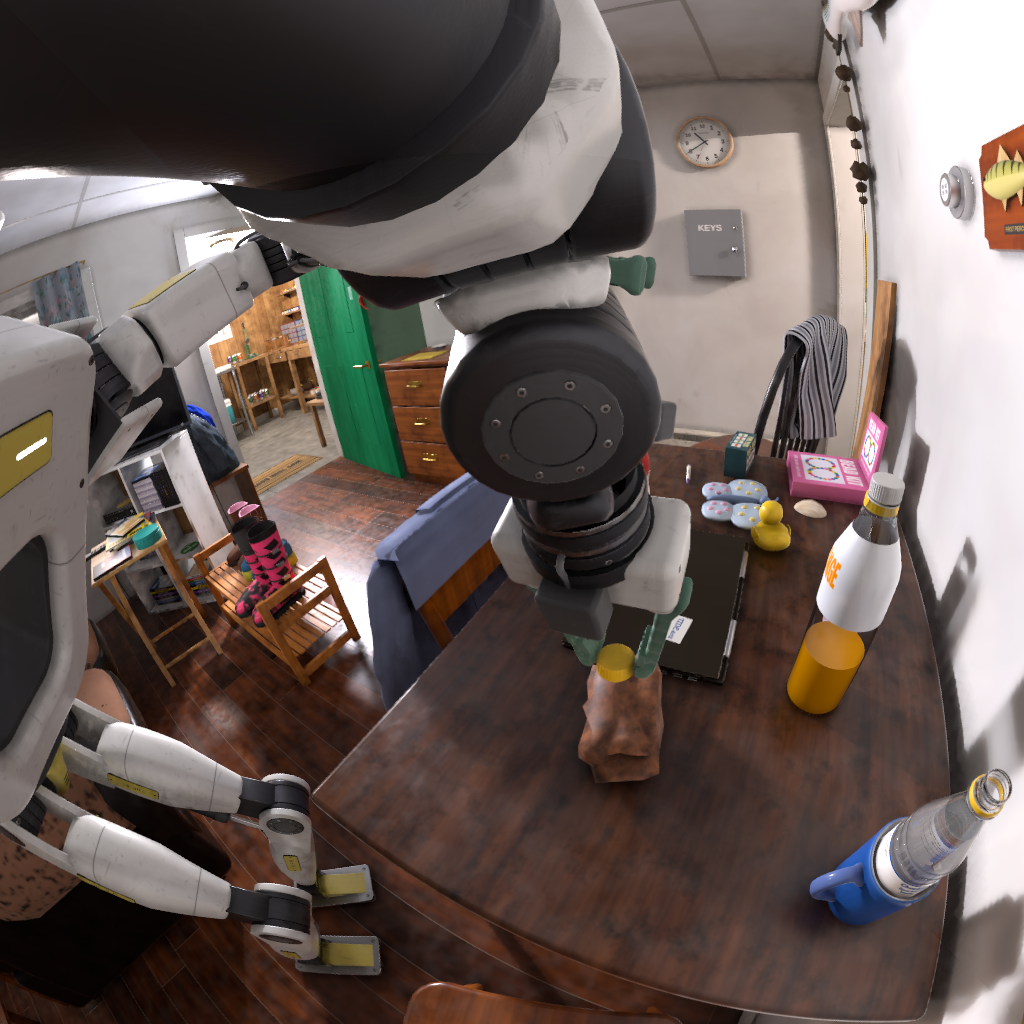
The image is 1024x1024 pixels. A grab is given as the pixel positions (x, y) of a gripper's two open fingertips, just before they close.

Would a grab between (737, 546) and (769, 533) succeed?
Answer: No

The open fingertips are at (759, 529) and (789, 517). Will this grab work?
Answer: Yes

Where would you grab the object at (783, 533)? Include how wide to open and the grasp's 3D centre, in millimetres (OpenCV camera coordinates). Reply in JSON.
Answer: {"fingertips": [[750, 523], [791, 524]], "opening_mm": 77, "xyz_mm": [441, 20, 694]}

